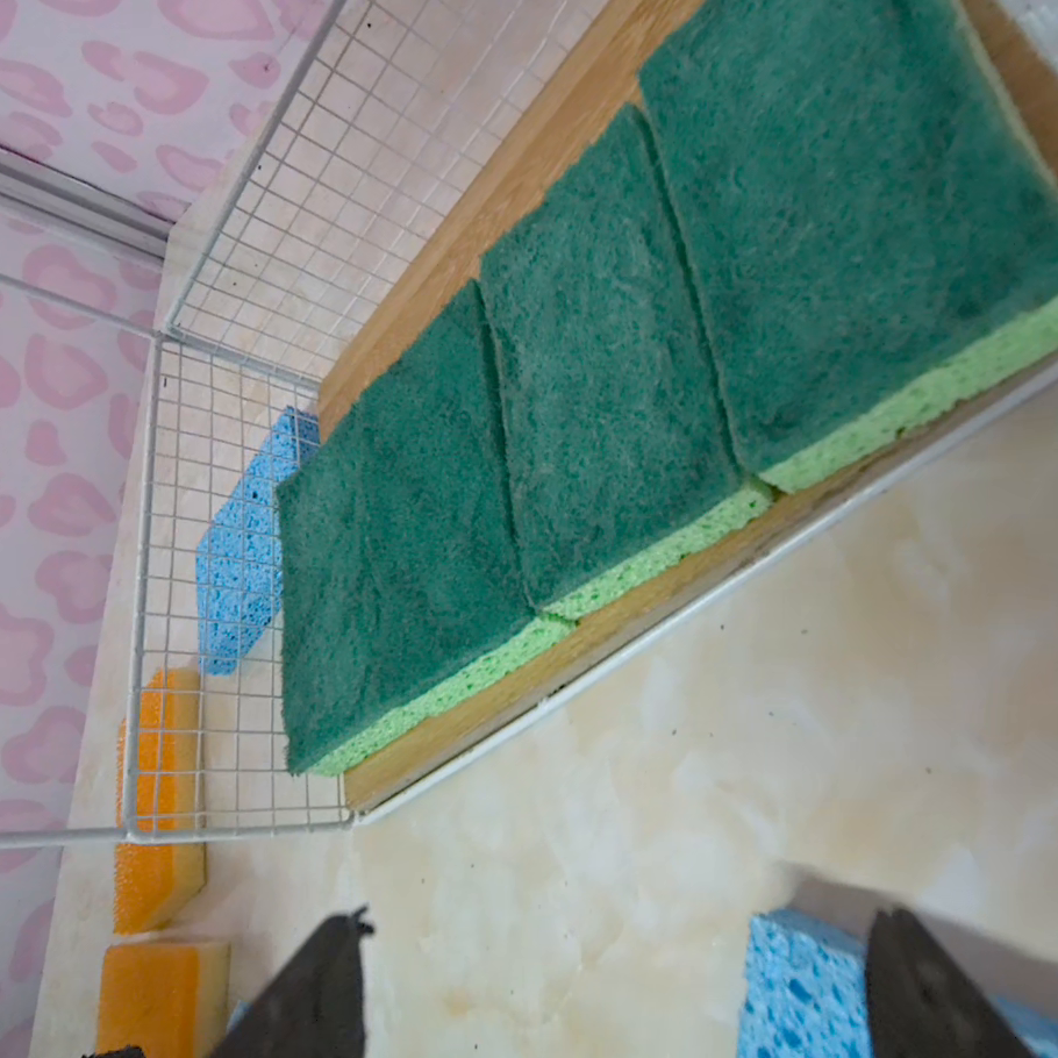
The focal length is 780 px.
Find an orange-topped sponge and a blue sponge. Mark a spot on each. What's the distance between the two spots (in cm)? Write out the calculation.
Orange-topped sponge: at (155, 870), depth ≈ 39.9 cm
Blue sponge: at (240, 550), depth ≈ 40.2 cm
Difference in the image plane ≈ 15.8 cm
Depth difference = 40.2 − 39.9 = 0.3 cm
Distance = √(difference in the image plane² + depth difference²) = √(15.8² + 0.3²) = 15.8 cm
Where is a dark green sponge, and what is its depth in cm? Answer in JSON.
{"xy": [410, 617], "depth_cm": 24.1}
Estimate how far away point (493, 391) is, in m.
0.236
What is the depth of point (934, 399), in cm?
15.0
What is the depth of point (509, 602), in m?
0.210
